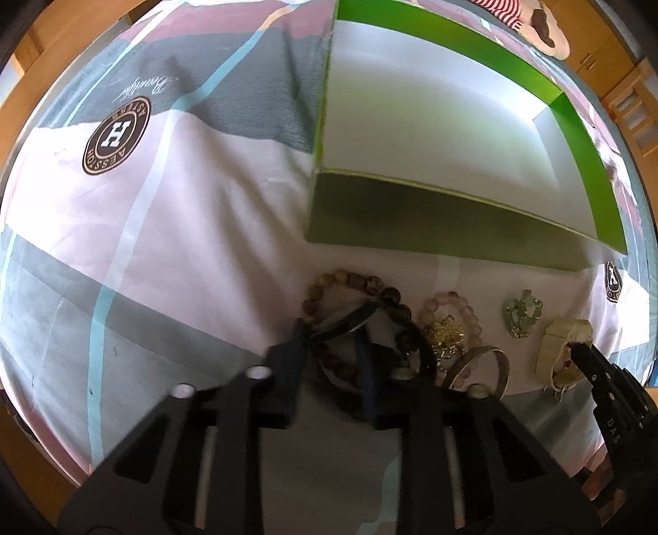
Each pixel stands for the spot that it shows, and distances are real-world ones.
### Straight-line distance, point <185, 238> to point <504, 254>?
about 200 mm

### Of point <504, 254> and point <226, 88>, which is a longer way from the camera?
point <226, 88>

### How far is point <185, 238> from me, looking through this camera?
about 132 mm

### What's the z-distance of point <126, 282> from the camera?
about 122 mm

### Is it point <246, 338> or point <309, 110> that's farther from the camera?
point <309, 110>

